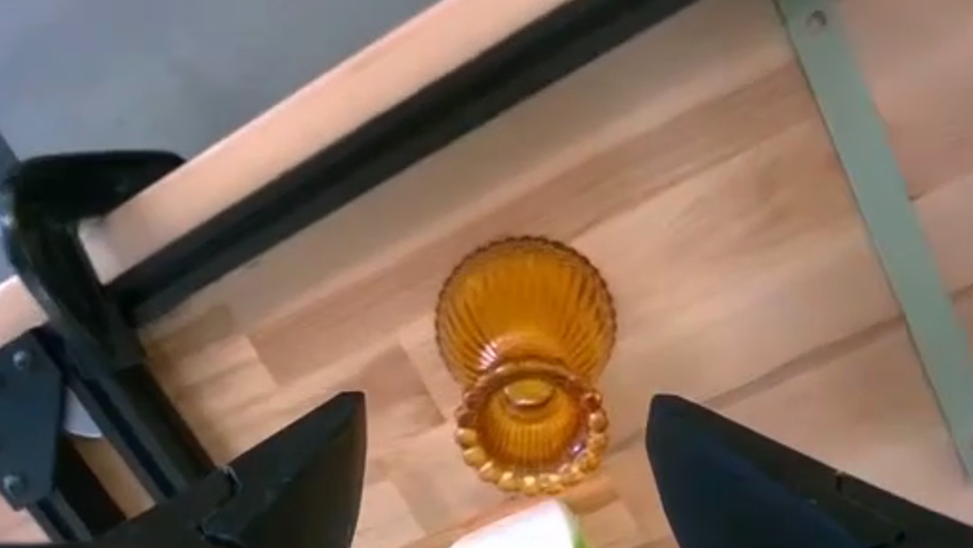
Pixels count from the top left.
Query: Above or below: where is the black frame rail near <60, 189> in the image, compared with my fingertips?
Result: In the image, the black frame rail near <60, 189> is above the fingertips.
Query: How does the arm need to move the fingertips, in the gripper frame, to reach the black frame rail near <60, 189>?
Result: Should be 0.156 m left, 0.020 m up and 0.131 m forward.
